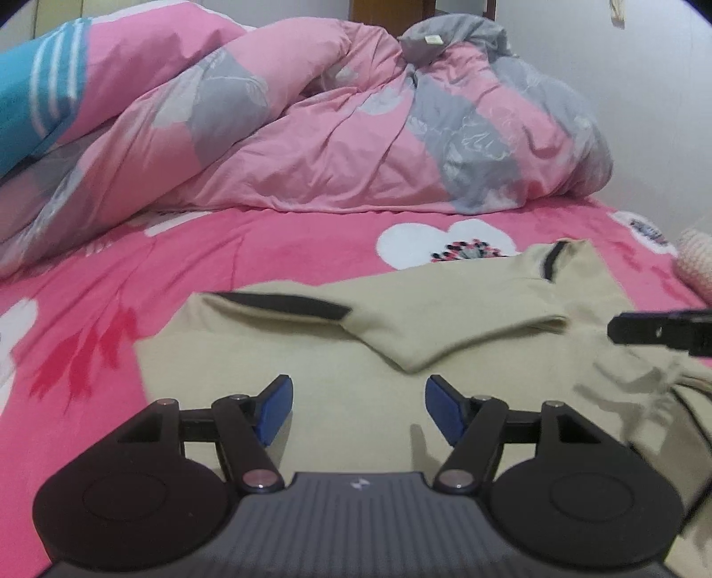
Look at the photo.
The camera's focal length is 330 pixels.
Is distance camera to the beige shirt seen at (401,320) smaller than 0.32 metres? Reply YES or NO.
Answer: YES.
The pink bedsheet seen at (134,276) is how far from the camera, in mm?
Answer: 294 millimetres.
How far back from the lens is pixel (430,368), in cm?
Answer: 22.2 centimetres.
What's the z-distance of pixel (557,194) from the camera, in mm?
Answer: 580 millimetres.
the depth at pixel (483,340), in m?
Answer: 0.240 metres.
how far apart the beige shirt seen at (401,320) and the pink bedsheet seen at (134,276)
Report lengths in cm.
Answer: 27.8 centimetres.
